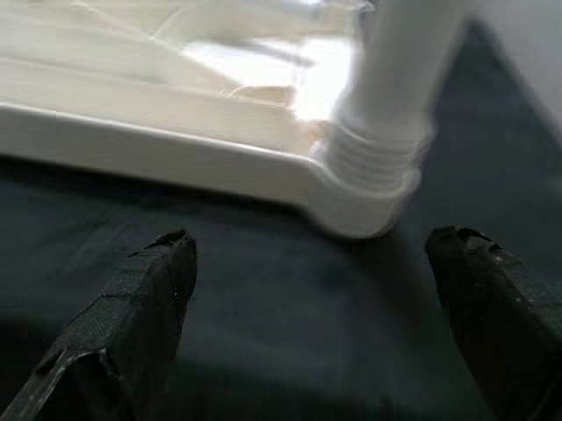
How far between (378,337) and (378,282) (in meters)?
0.030

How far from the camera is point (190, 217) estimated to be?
7.69 inches

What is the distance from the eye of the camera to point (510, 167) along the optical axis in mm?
275

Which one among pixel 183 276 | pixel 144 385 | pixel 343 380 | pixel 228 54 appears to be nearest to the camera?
pixel 144 385

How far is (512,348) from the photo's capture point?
0.067 meters

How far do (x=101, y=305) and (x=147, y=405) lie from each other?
0.069 ft

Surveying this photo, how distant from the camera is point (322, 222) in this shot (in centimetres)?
20.4

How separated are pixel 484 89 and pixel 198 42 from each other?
11.67 inches

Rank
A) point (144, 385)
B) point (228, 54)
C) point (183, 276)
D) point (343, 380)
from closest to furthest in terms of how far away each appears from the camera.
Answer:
1. point (144, 385)
2. point (183, 276)
3. point (343, 380)
4. point (228, 54)

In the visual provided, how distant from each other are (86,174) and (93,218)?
3.5 centimetres

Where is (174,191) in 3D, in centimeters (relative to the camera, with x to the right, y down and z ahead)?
(-6.3, -1.0, 20.7)

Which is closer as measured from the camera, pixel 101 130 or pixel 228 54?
pixel 101 130

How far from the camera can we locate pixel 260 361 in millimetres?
145

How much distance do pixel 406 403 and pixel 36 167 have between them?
8.94 inches

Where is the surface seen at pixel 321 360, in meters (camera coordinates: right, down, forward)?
(0.017, 0.065, 0.151)

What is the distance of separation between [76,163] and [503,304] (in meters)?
0.214

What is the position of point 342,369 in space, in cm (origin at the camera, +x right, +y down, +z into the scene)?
(2.6, 6.8, 14.9)

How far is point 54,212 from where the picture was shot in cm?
18.6

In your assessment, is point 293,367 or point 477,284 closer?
point 477,284

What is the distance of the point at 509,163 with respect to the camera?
10.99 inches

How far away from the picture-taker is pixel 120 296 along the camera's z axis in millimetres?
69

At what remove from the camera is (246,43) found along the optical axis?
0.349 m

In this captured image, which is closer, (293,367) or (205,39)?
(293,367)
